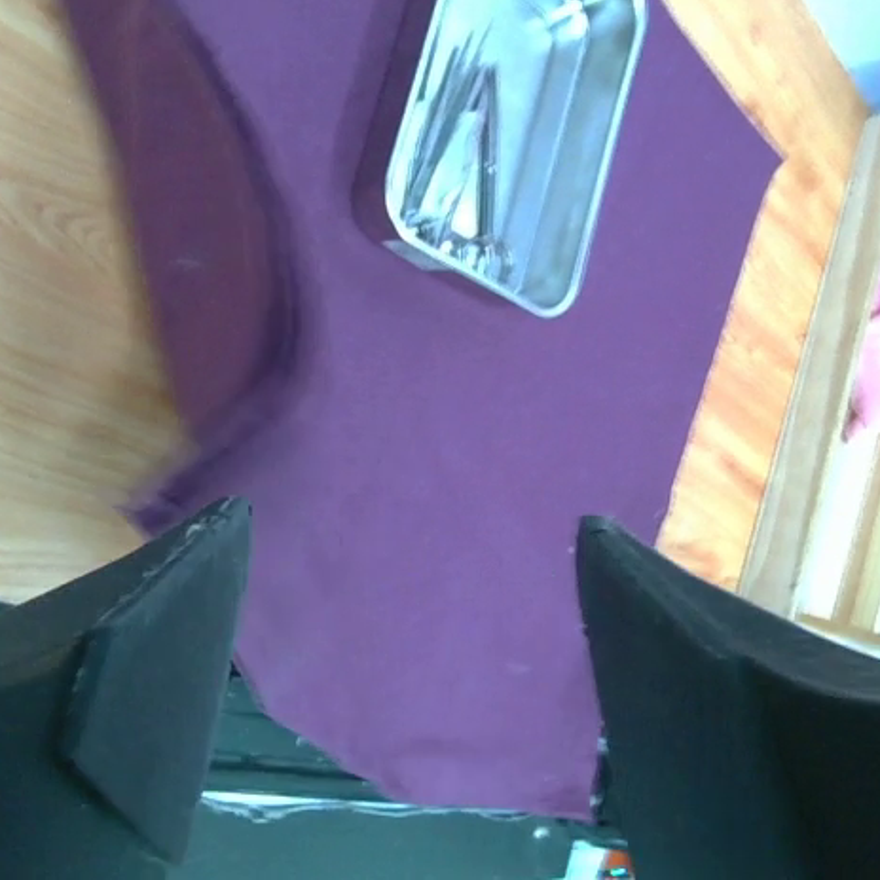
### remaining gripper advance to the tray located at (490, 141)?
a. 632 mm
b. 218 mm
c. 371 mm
c

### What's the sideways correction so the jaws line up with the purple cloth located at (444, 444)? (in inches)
0.7 in right

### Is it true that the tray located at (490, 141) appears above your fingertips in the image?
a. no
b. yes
b

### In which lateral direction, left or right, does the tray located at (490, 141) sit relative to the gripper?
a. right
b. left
a

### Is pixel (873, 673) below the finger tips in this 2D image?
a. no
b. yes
b

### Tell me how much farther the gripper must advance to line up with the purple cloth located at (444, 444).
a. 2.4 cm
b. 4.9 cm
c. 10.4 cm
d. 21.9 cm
d

